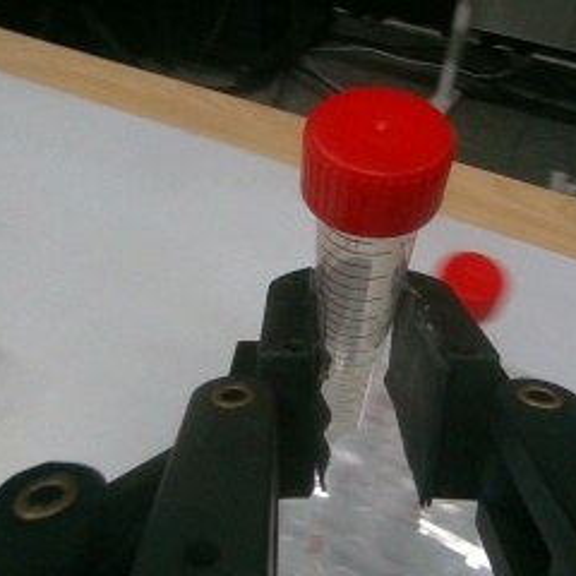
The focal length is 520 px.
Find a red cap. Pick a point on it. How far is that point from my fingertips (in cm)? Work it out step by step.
Where the fingertips would meet: at (345, 318), depth ≈ 11.2 cm
Red cap: at (380, 147), depth ≈ 5.6 cm
Ahead = object depth − fingertip depth = 5.6 − 11.2 = -5.6 cm
Right of the fingertips ≈ -0.1 cm
Down from the fingertips ≈ -2.2 cm
Total distance = √(ahead² + right² + down²) = √((-5.6)² + (-0.1)² + (-2.2)²) = 6.0 cm
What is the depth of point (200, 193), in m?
0.370
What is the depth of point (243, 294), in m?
0.310
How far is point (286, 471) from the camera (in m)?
0.078
